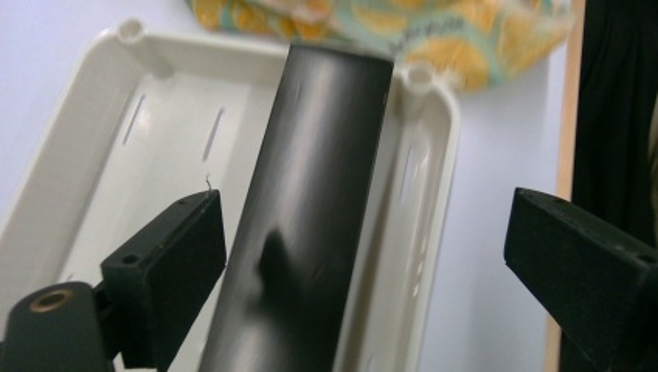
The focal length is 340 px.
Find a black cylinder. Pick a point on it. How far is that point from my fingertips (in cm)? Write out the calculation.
Where the fingertips would meet: pixel (359, 205), depth ≈ 11.2 cm
Black cylinder: pixel (311, 202), depth ≈ 13.4 cm
Ahead = object depth − fingertip depth = 13.4 − 11.2 = 2.2 cm
Right of the fingertips ≈ -1.7 cm
Down from the fingertips ≈ 0.0 cm
Distance = √(ahead² + right² + down²) = √(2.2² + (-1.7)² + 0.0²) = 2.8 cm
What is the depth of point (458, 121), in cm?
16.1
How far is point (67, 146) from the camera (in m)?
0.184
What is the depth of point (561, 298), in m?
0.075
